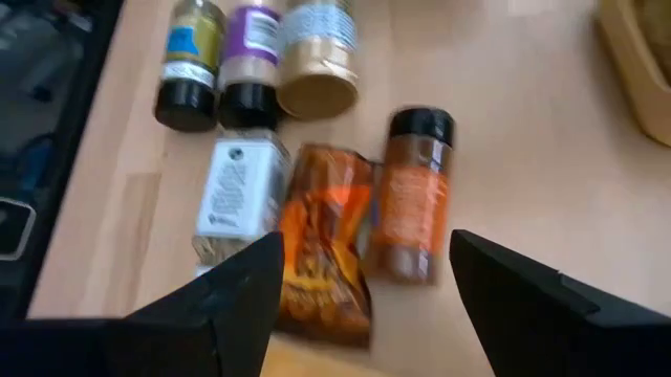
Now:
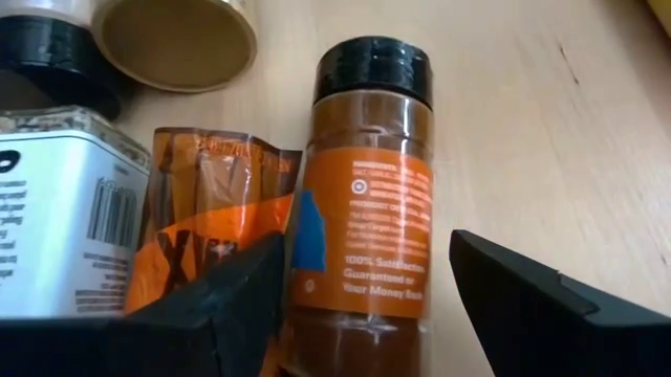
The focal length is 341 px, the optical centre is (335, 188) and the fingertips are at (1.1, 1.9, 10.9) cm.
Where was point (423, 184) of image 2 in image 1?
[442, 188]
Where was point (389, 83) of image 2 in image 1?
[431, 133]
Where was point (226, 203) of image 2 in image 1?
[339, 185]
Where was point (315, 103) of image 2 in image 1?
[388, 135]
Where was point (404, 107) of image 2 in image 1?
[437, 146]
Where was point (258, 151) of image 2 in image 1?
[356, 160]
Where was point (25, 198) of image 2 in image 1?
[246, 174]
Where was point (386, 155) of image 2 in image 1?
[423, 171]
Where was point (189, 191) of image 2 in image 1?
[321, 177]
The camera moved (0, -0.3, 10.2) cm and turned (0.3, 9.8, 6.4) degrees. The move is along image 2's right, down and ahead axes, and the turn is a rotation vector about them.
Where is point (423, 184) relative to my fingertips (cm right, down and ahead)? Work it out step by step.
In image 1: (442, 188)
Lens distortion: small
With the camera's turn undone = (442, 188) rotated by (-0.3, -9.8, -6.4) degrees = (380, 181)
Shift in x = 380 - 423 = -43 px
Pixels from centre = 380 - 335 = 45 px
Depth = (focal length · move right - pixels from centre · move ahead) / shift = (341 · 0 - 45 · 10.2) / (-43) = (0 - 459) / (-43) = -459 / (-43) = 10.7 cm
Right of the camera = (x - centre x) · depth / focal length = (423 - 335) · 10.7 / 341 = 2.8 cm
Down from the camera = (y - centre y) · depth / focal length = (184 - 188) · 10.7 / 341 = -0.1 cm
From the fingertips = (right, down, depth) - fingertips = (2.8, -0.1, 10.7) - (1.1, 1.9, 10.9) = (1.7, -2.0, -0.2) cm
Would the fingertips close on that exact spot? no
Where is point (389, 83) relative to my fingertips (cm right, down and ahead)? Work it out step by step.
In image 1: (431, 133)
Lens distortion: small
With the camera's turn undone = (431, 133) rotated by (-0.3, -9.8, -6.4) degrees = (364, 130)
Shift in y = 130 - 83 = 47 px
Pixels from centre = 130 - 188 = -58 px
Depth = (focal length · move down - pixels from centre · move ahead) / shift = (341 · (-0.3) - (-58) · 10.2) / 47 = (-102.3 - (-591.6)) / 47 = 489.3 / 47 = 10.4 cm
Right of the camera = (x - centre x) · depth / focal length = (389 - 335) · 10.4 / 341 = 1.6 cm
Down from the camera = (y - centre y) · depth / focal length = (83 - 188) · 10.4 / 341 = -3.2 cm
From the fingertips = (right, down, depth) - fingertips = (1.6, -3.2, 10.4) - (1.1, 1.9, 10.9) = (0.5, -5.1, -0.5) cm
Would the fingertips close on that exact spot? no
